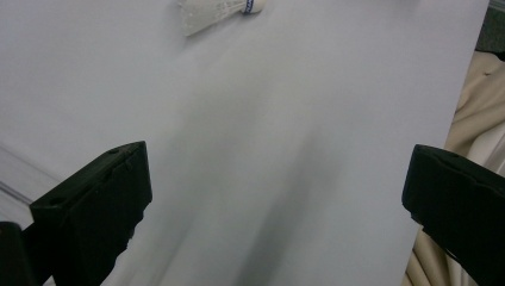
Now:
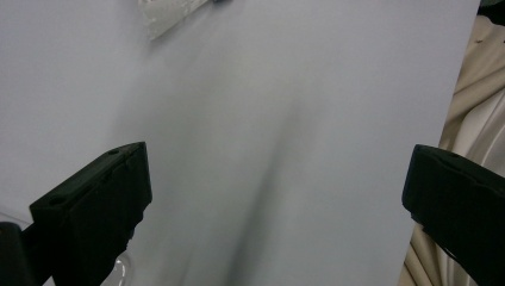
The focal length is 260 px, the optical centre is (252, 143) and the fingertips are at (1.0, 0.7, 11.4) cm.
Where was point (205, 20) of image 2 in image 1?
[233, 28]
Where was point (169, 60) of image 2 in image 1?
[198, 56]
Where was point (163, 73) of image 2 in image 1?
[191, 65]
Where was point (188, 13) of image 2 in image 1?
[219, 18]
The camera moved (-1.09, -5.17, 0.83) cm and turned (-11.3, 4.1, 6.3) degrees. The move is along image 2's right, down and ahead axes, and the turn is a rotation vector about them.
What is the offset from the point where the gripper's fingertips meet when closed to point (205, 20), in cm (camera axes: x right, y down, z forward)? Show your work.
Match in image 1: (233, 28)
Lens distortion: small
Corrected for the turn = (233, 28) rotated by (11.3, -4.1, -6.3) degrees = (194, -37)
Disparity in y = -37 - 20 = -57 px
Pixels from centre = -37 - 143 = -180 px
Depth = (focal length × move down - pixels from centre × move ahead) / disparity = (260 × (-5.17) - (-180) × 0.83) / (-57) = (-1344.2 - (-149.4)) / (-57) = -1194.8 / (-57) = 21.0 cm
Right of the camera = (x - centre x) × depth / focal length = (205 - 252) × 21.0 / 260 = -3.8 cm
Down from the camera = (y - centre y) × depth / focal length = (20 - 143) × 21.0 / 260 = -9.9 cm
From the fingertips = (right, down, depth) - fingertips = (-3.8, -9.9, 21.0) - (1.0, 0.7, 11.4) = (-4.8, -10.6, 9.6) cm
Is that point where the fingertips would close? no
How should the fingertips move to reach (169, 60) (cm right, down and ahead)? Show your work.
Match in image 1: (198, 56)
Lens distortion: small
Corrected for the turn = (198, 56) rotated by (11.3, -4.1, -6.3) degrees = (159, 0)
Disparity in y = 0 - 60 = -60 px
Pixels from centre = 0 - 143 = -143 px
Depth = (focal length × move down - pixels from centre × move ahead) / disparity = (260 × (-5.17) - (-143) × 0.83) / (-60) = (-1344.2 - (-118.69)) / (-60) = -1225.51 / (-60) = 20.4 cm
Right of the camera = (x - centre x) × depth / focal length = (169 - 252) × 20.4 / 260 = -6.5 cm
Down from the camera = (y - centre y) × depth / focal length = (60 - 143) × 20.4 / 260 = -6.5 cm
From the fingertips = (right, down, depth) - fingertips = (-6.5, -6.5, 20.4) - (1.0, 0.7, 11.4) = (-7.5, -7.2, 9.0) cm
Is that point where the fingertips would close? no
